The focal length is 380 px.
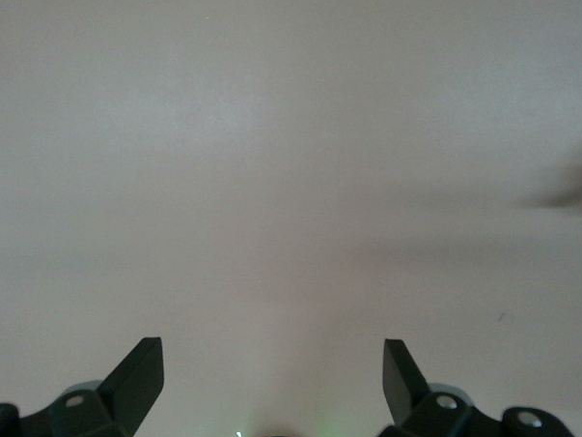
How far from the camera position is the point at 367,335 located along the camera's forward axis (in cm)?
64.2

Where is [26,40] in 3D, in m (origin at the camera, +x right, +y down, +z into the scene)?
(-0.413, -0.278, 0.587)

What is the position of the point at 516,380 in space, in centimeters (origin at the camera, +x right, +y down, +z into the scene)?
(39.4, 28.2, 63.9)

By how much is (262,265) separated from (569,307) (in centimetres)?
51.8

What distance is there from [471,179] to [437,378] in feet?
1.147

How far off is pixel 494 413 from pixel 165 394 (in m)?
0.596

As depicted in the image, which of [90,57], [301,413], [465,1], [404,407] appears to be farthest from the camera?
[301,413]

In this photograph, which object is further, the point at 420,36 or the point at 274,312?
the point at 274,312

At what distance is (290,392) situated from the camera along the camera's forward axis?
672 mm

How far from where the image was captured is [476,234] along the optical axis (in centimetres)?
59.8

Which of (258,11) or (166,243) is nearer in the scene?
(258,11)

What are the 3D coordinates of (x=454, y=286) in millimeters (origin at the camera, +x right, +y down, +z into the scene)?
(271, 113, 616)

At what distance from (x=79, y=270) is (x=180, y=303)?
7.35 inches

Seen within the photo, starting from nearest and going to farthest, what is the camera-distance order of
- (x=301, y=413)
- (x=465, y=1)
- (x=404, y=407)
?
(x=404, y=407), (x=465, y=1), (x=301, y=413)

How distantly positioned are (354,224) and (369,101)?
0.194 meters

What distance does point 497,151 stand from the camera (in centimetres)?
57.1

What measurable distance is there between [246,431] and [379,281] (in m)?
0.379

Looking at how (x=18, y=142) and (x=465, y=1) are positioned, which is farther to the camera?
(x=18, y=142)

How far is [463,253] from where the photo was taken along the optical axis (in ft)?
1.984

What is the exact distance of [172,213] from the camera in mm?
625

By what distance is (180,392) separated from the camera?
687mm

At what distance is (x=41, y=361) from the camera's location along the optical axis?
2.276 feet

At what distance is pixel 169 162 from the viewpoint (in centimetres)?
60.9
